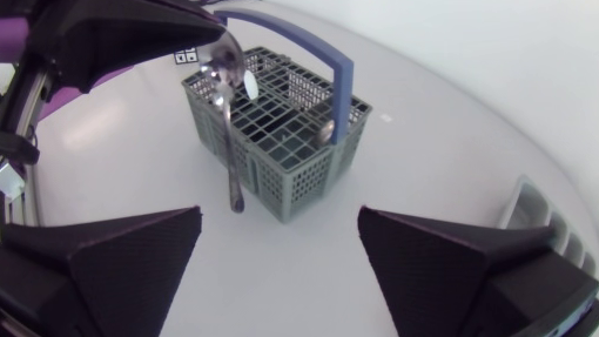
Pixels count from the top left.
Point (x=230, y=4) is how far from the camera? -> Around 84.5 cm
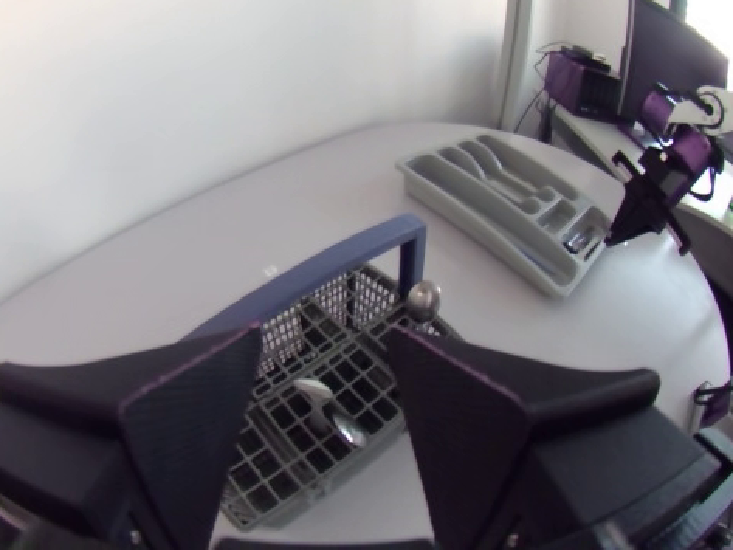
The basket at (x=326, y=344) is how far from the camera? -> Around 26.8 cm
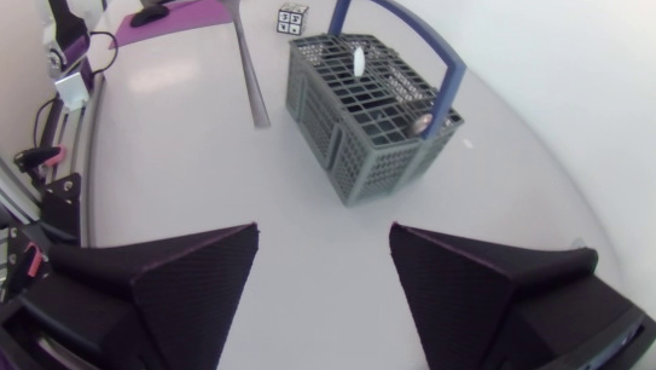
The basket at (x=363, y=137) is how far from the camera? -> Around 25.8 cm
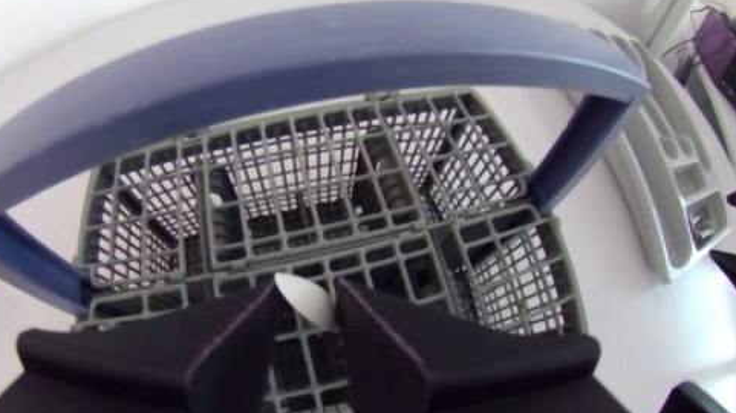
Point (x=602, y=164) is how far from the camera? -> Around 34.2 cm
